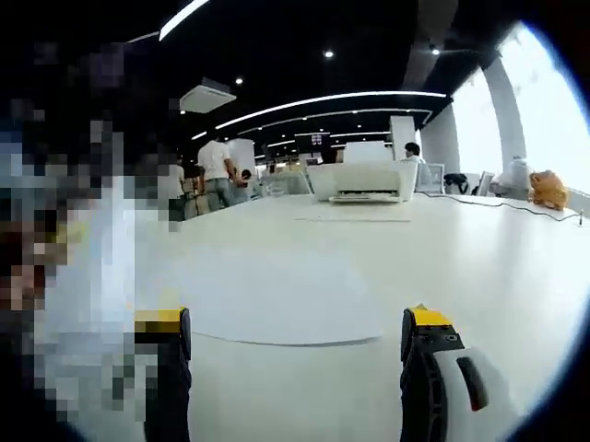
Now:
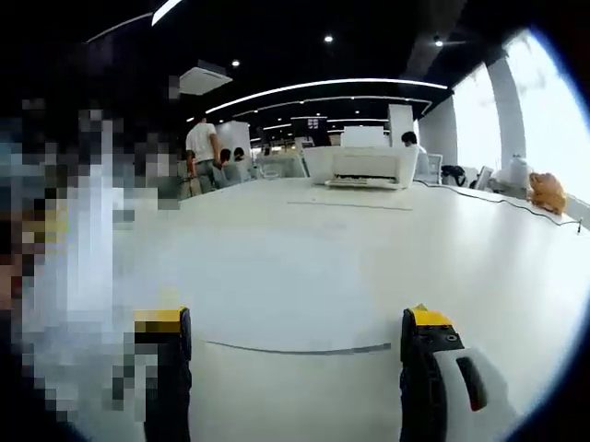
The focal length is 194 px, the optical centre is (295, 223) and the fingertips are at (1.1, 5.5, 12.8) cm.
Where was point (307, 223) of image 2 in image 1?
[313, 237]
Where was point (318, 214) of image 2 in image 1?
[322, 227]
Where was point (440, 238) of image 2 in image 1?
[438, 245]
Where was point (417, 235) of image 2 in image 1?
[416, 244]
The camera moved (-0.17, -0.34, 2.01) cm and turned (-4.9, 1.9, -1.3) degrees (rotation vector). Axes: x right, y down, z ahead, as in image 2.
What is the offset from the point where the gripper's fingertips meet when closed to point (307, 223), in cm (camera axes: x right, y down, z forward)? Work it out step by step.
Match in image 1: (313, 237)
Lens distortion: small
Without the rotation = (313, 237) rotated by (4.9, -1.9, 1.3) degrees = (306, 221)
Disparity in y = 221 - 223 = -2 px, too small to triangulate
Depth: about 31.8 cm
Right of the camera = (x - centre x) * depth / focal length = (307 - 295) * 31.8 / 194 = 2.0 cm
Down from the camera = (y - centre y) * depth / focal length = (223 - 223) * 31.8 / 194 = 0.0 cm
From the fingertips = (right, down, depth) - fingertips = (2.0, 0.0, 31.8) - (1.1, 5.5, 12.8) = (0.9, -5.5, 19.0) cm
Between the fingers? no
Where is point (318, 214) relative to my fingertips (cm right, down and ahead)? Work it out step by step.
Match in image 1: (322, 227)
Lens distortion: small
Without the rotation = (322, 227) rotated by (4.9, -1.9, 1.3) degrees = (316, 211)
Disparity in y = 211 - 214 = -3 px, too small to triangulate
Depth: about 36.5 cm
Right of the camera = (x - centre x) * depth / focal length = (318 - 295) * 36.5 / 194 = 4.3 cm
Down from the camera = (y - centre y) * depth / focal length = (214 - 223) * 36.5 / 194 = -1.7 cm
From the fingertips = (right, down, depth) - fingertips = (4.3, -1.7, 36.5) - (1.1, 5.5, 12.8) = (3.2, -7.2, 23.7) cm
Between the fingers? no
